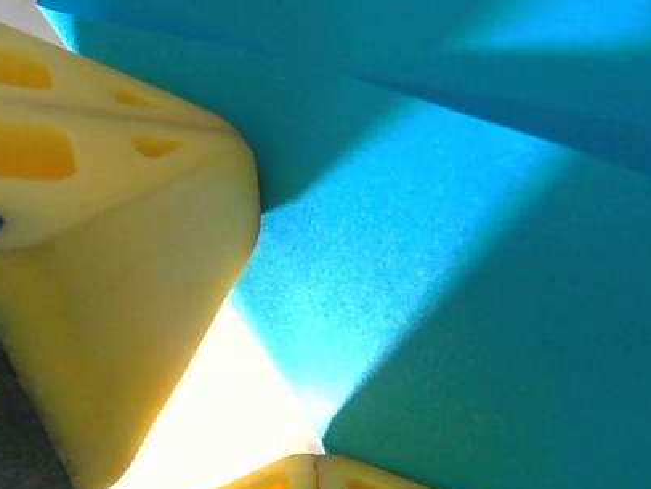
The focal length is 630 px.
What's the distance from my viewpoint to the paper seen at (504, 276) in cm? Reply in plain English. Along the camera's viewing axis, the paper seen at (504, 276) is 6.6 centimetres out.
i need the depth for the spot at pixel (390, 392)
(Unit: cm) Reply in plain English. Measured from the camera, the spot at pixel (390, 392) is 7.8 centimetres away.
What's the distance from my viewpoint to the spot at pixel (231, 113) in cm? Reply in plain English. The depth of the spot at pixel (231, 113) is 7.9 centimetres.
Where along the depth axis is the spot at pixel (332, 80), counting from the camera in cm? Reply in plain English. In camera coordinates, the spot at pixel (332, 80) has a depth of 7.0 centimetres.
How far off is the spot at pixel (390, 191) from whoever took this picture in cm? Reply in plain English. The depth at the spot at pixel (390, 191) is 7.0 centimetres.
How far is the spot at pixel (441, 244) from me, looking through this camera in cm? Reply in plain English. The camera sees the spot at pixel (441, 244) at a depth of 6.9 centimetres.
